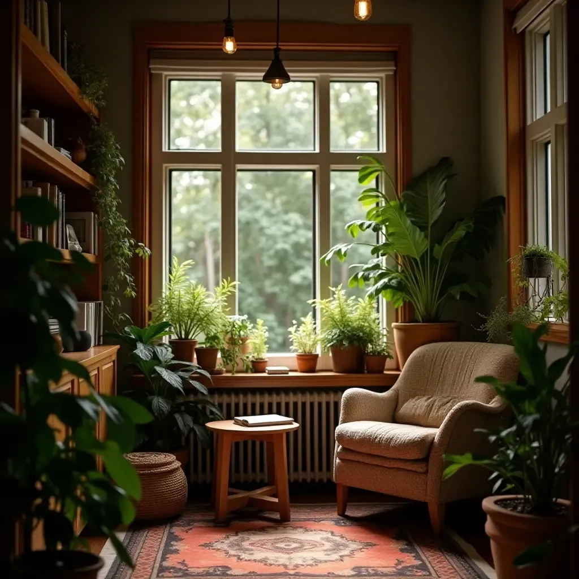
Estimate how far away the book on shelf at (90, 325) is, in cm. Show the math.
Edge pixels: (93, 301), (92, 346)
Real size ≈ 27.4 cm
Size in pixels = √((93 - 92)² + (346 - 301)²) = 45 px
Focal length ≈ 740 px
Depth = focal length × real size / size in pixels = 740 × 27.4 / 45 = 450.6 cm
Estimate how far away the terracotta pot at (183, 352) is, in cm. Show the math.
Edge pixels: (169, 342), (197, 342)
Real size ≈ 18.2 cm
Size in pixels = 197 - 169 = 28 px
Depth = focal length × real size / size in pixels = 740 × 18.2 / 28 = 481.0 cm
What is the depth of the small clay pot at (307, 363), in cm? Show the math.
Edge pixels: (295, 356), (318, 356)
Real size ≈ 15.8 cm
Size in pixels = 318 - 295 = 23 px
Depth = focal length × real size / size in pixels = 740 × 15.8 / 23 = 508.3 cm
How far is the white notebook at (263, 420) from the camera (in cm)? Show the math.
Edge pixels: (233, 422), (293, 419)
Real size ≈ 33.9 cm
Size in pixels = √((293 - 233)² + (422 - 419)²) = 60 px
Depth = focal length × real size / size in pixels = 740 × 33.9 / 60 = 418.1 cm
